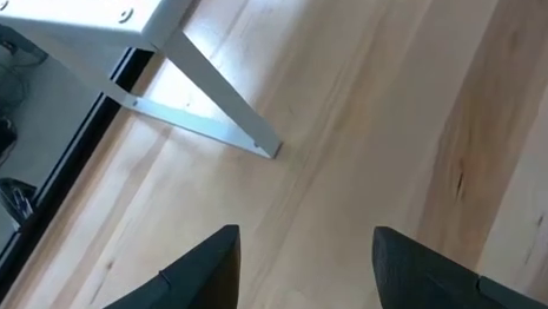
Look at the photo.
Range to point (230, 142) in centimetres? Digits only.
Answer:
31.2
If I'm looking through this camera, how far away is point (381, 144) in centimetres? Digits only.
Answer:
25.0
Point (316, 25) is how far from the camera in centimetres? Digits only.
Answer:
33.1
